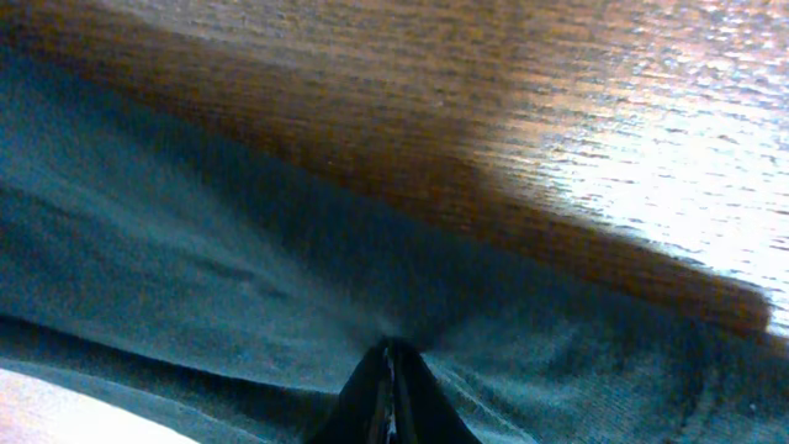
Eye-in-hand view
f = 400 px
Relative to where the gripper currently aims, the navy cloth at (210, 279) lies 45 mm left and 16 mm up.
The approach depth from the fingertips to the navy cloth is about 12 mm.
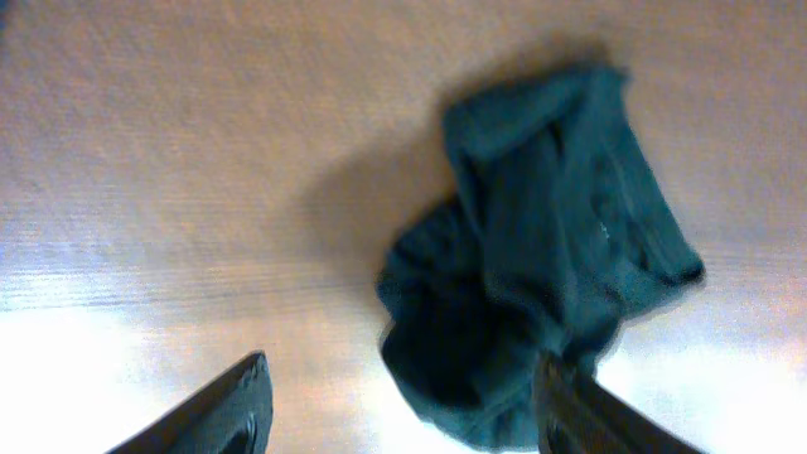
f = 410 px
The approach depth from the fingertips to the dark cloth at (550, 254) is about 97 mm.
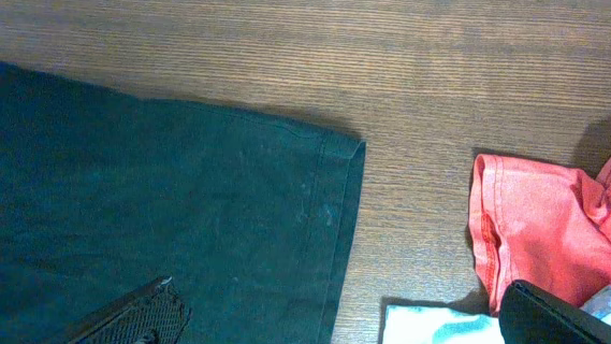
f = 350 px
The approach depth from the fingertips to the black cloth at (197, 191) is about 146 mm.
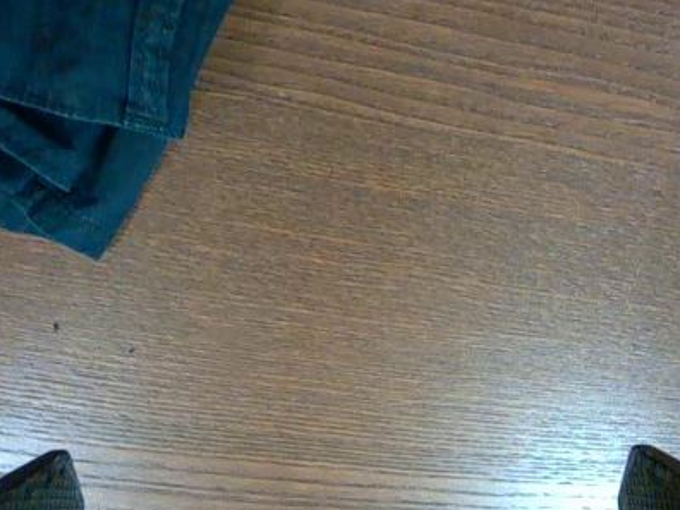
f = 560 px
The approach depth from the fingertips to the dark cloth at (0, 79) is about 99 mm.
